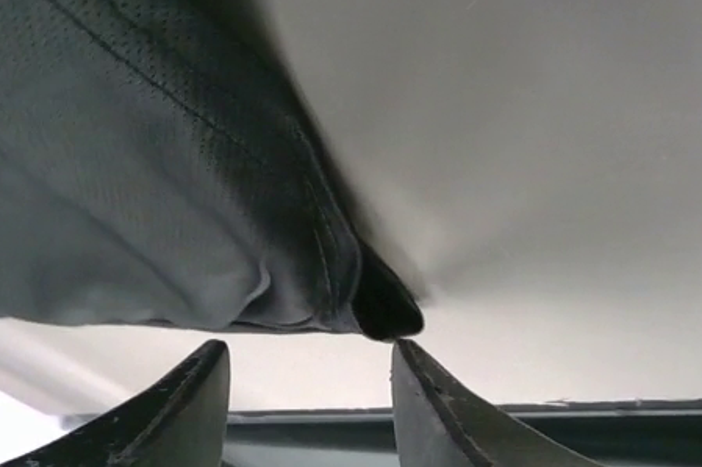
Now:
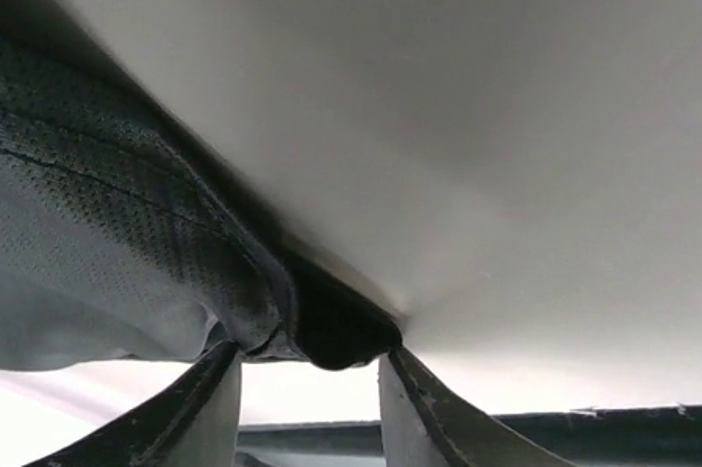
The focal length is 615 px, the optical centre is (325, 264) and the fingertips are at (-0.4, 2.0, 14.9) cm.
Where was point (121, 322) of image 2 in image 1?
[167, 283]
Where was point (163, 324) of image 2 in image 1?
[209, 289]
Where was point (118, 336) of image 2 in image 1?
[155, 297]
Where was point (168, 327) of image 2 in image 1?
[212, 293]
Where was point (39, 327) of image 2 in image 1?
[79, 279]
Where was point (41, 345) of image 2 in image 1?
[72, 298]
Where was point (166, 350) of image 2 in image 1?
[197, 317]
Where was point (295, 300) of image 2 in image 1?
[359, 271]
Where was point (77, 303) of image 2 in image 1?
[136, 256]
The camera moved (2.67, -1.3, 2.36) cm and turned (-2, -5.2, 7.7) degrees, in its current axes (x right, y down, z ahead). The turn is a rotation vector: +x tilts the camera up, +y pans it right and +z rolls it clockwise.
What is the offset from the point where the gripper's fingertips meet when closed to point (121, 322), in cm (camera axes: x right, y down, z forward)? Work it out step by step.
Same point in image 1: (167, 283)
Lens distortion: small
With the camera's turn undone = (167, 283) rotated by (2, 5.2, -7.7) degrees = (228, 278)
Parallax in x = 228 − 121 = 107 px
Pixels from centre = 228 − 325 = -97 px
Depth = (focal length × move right − pixels from centre × move ahead) / parallax = (615 × 2.67 − (-97) × 2.36) / 107 = (1642.05 − (-228.92)) / 107 = 1870.97 / 107 = 17.5 cm
Right of the camera = (x − centre x) × depth / focal length = (121 − 325) × 17.5 / 615 = -5.8 cm
Down from the camera = (y − centre y) × depth / focal length = (322 − 264) × 17.5 / 615 = 1.7 cm
From the fingertips = (right, down, depth) − fingertips = (-5.8, 1.7, 17.5) − (-0.4, 2.0, 14.9) = (-5.4, -0.3, 2.6) cm
Between the fingers? no
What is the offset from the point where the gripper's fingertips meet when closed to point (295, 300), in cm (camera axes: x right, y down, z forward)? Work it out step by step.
Same point in image 1: (359, 271)
Lens distortion: small
With the camera's turn undone = (359, 271) rotated by (2, 5.2, -7.7) degrees = (414, 241)
Parallax in x = 414 − 295 = 119 px
Pixels from centre = 414 − 325 = 89 px
Depth = (focal length × move right − pixels from centre × move ahead) / parallax = (615 × 2.67 − 89 × 2.36) / 119 = (1642.05 − 210.04) / 119 = 1432.01 / 119 = 12.0 cm
Right of the camera = (x − centre x) × depth / focal length = (295 − 325) × 12.0 / 615 = -0.6 cm
Down from the camera = (y − centre y) × depth / focal length = (300 − 264) × 12.0 / 615 = 0.7 cm
From the fingertips = (right, down, depth) − fingertips = (-0.6, 0.7, 12.0) − (-0.4, 2.0, 14.9) = (-0.2, -1.3, -2.9) cm
Between the fingers? no
